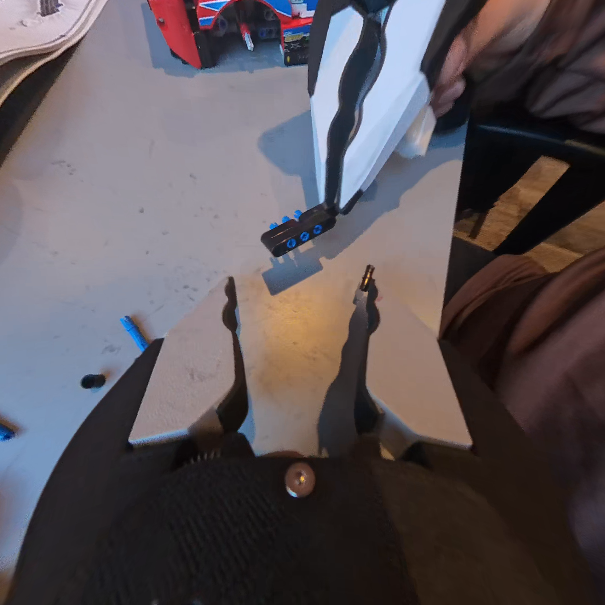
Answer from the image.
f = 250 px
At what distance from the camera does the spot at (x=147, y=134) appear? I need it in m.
0.193 m
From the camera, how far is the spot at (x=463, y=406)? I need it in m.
0.068 m
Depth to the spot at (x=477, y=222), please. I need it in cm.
100.4 cm
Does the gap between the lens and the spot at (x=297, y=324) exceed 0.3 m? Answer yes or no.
No
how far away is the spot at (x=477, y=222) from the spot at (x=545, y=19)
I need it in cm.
102.8 cm
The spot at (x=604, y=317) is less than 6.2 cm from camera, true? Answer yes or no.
No
